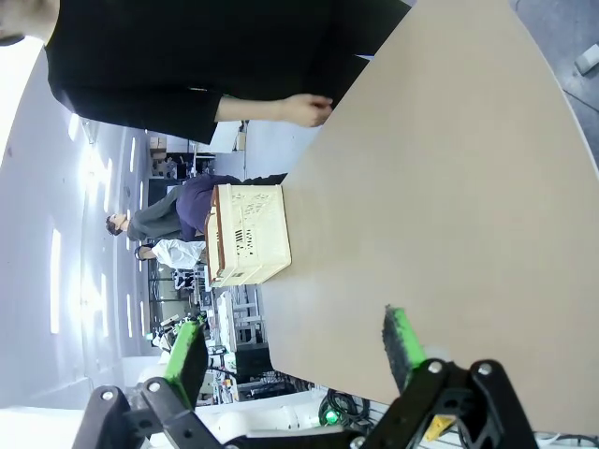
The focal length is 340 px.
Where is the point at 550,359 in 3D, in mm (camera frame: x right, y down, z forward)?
(260, 132, 261)

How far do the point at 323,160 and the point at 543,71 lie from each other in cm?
54.7

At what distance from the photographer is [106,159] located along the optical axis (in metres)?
4.434

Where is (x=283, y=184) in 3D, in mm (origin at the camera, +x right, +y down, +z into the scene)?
(-52, -147, 1045)

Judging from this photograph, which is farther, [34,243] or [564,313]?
[34,243]

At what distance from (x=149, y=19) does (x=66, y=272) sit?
3433mm

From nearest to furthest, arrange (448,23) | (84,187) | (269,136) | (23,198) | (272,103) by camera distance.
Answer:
1. (448,23)
2. (272,103)
3. (23,198)
4. (84,187)
5. (269,136)

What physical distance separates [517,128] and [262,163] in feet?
15.512

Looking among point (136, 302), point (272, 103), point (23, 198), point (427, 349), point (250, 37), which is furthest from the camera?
point (136, 302)

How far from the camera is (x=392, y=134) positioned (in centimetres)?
51.8

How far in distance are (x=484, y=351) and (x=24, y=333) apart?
296.3 centimetres

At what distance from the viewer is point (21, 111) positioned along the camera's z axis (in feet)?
6.159

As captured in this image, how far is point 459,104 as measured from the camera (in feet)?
1.244

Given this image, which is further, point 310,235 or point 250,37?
point 310,235

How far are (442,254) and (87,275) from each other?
4379 millimetres

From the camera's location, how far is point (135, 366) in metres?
4.796

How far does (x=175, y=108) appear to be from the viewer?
2.346 feet

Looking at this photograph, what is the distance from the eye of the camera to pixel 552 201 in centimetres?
26.8

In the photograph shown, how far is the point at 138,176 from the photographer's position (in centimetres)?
548.1

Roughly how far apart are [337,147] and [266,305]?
0.776 meters

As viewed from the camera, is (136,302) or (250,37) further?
(136,302)

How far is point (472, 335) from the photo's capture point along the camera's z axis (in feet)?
1.217

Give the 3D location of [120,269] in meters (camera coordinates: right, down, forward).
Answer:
(-3.014, 0.638, 5.077)
